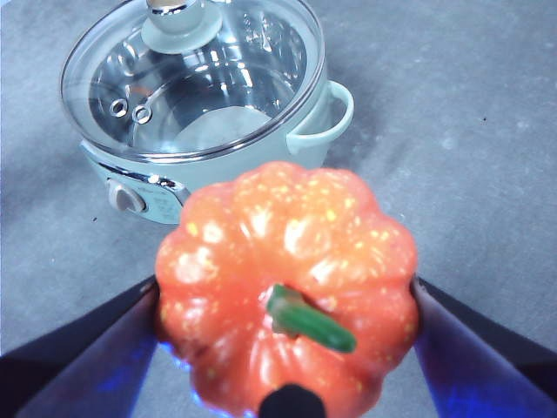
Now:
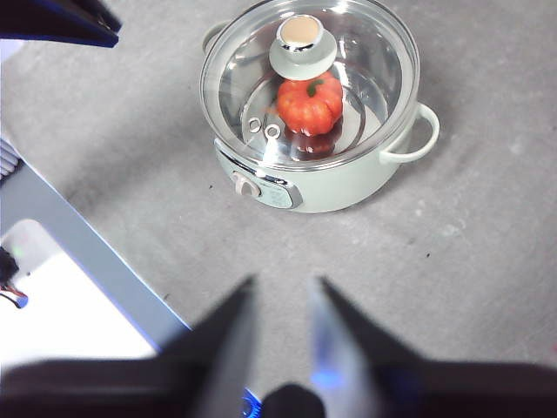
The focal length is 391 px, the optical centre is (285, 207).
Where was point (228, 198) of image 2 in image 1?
[116, 230]
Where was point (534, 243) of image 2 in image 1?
[486, 242]
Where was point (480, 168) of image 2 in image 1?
[412, 167]
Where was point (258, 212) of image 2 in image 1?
[155, 242]
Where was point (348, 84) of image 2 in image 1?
[252, 84]
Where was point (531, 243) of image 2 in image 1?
[482, 242]
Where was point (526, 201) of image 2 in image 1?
[468, 196]
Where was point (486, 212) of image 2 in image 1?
[424, 213]
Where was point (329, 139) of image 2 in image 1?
hidden
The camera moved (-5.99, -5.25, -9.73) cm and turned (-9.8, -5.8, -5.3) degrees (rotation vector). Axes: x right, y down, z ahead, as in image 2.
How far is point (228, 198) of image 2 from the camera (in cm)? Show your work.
In image 1: (116, 230)
Lens distortion: small
Corrected for the turn = (116, 230) rotated by (9.8, 5.8, 5.3) degrees = (162, 150)
Shift in x = 162 − 228 = -66 px
Pixels from centre = 162 − 285 = -123 px
Depth = (focal length × move right − pixels from centre × move ahead) / shift = (391 × (-5.99) − (-123) × (-9.73)) / (-66) = (-2342.09 − 1196.79) / (-66) = -3538.88 / (-66) = 53.6 cm
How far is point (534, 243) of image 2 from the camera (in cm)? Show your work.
In image 1: (486, 242)
Lens distortion: small
Corrected for the turn = (486, 242) rotated by (9.8, 5.8, 5.3) degrees = (537, 196)
Shift in y = 196 − 243 = -47 px
Pixels from centre = 196 − 207 = -11 px
Depth = (focal length × move down − pixels from centre × move ahead) / shift = (391 × (-5.25) − (-11) × (-9.73)) / (-47) = (-2052.75 − 107.03) / (-47) = -2159.78 / (-47) = 46.0 cm
